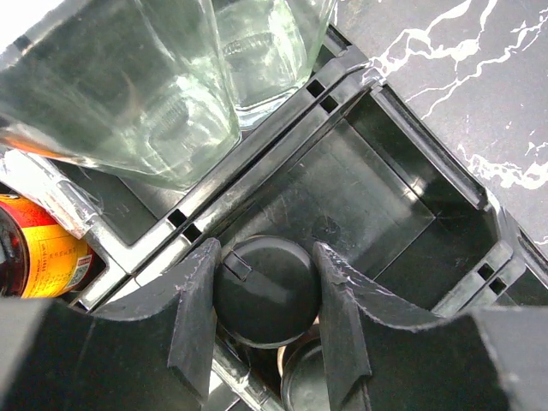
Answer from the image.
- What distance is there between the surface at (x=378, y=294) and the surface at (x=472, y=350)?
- 49 mm
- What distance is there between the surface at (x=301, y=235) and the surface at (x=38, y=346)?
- 203 mm
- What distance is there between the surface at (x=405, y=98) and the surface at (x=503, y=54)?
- 80 mm
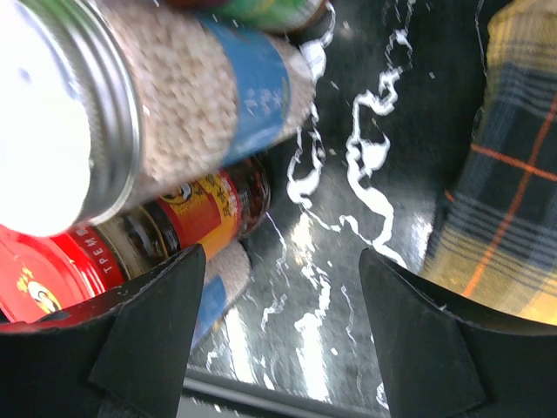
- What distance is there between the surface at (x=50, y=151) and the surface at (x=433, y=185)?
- 174 mm
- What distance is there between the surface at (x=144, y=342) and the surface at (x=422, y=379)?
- 70 mm
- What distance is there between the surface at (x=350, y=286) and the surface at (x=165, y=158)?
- 167 mm
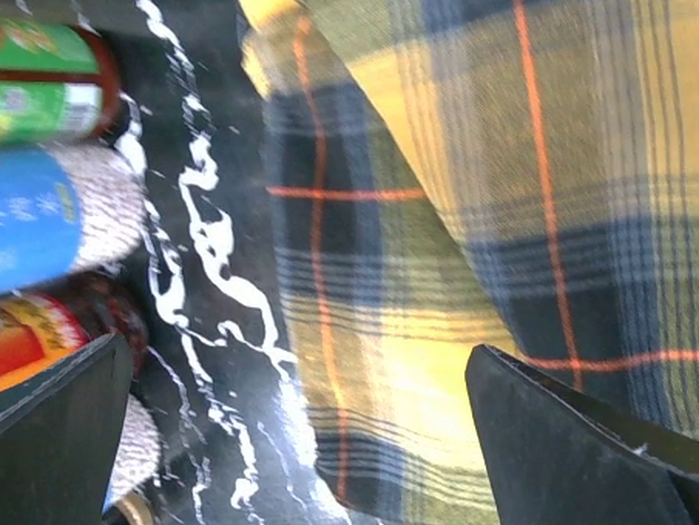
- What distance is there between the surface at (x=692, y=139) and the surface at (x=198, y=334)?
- 219 mm
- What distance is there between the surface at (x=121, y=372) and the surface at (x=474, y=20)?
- 126 mm
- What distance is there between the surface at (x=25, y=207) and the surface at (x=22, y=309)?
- 53 mm
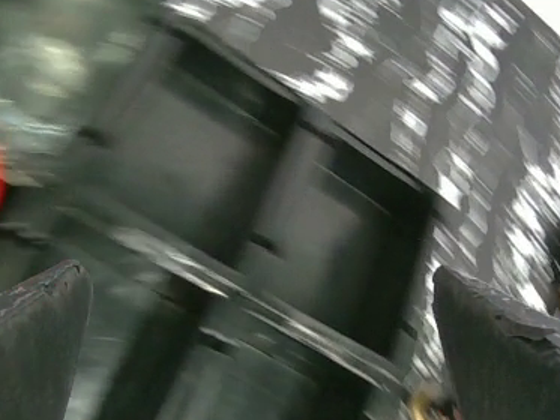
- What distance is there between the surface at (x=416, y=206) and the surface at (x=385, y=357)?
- 132 mm
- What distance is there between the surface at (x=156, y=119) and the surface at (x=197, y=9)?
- 105 mm
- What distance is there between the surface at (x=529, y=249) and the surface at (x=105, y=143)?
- 435 mm
